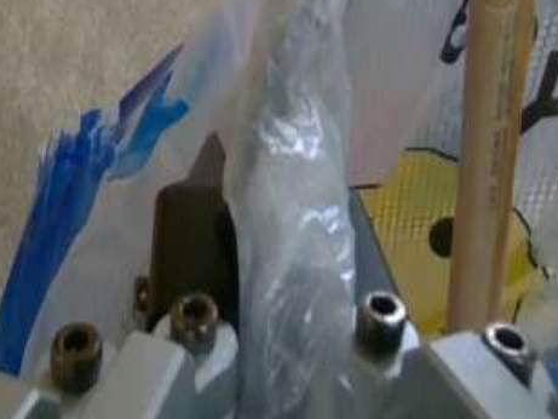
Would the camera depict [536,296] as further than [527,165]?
Yes

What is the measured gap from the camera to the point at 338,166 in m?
0.12

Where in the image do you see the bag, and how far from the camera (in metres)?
(328, 105), 0.119 metres

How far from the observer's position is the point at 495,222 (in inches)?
6.99

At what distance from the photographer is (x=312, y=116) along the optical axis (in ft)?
0.38

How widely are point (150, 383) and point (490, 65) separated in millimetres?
118

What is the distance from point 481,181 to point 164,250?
100 mm

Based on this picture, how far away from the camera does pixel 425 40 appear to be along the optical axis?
17.8 centimetres

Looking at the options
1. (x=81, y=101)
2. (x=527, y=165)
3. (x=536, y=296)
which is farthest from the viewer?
(x=81, y=101)

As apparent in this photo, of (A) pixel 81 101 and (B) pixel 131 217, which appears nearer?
(B) pixel 131 217

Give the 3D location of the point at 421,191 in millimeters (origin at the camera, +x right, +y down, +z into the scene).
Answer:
(50, -5, 221)

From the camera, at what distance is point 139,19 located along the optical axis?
652 mm

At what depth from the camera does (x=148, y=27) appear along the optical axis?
0.66m

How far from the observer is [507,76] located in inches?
6.41

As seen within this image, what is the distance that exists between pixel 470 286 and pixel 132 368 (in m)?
0.12

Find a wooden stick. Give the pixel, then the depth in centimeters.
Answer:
[492, 93], 16.5 centimeters

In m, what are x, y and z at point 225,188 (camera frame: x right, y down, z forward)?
(-0.011, -0.003, 0.115)

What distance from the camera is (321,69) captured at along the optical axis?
0.392 ft

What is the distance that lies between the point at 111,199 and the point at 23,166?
1.298 ft
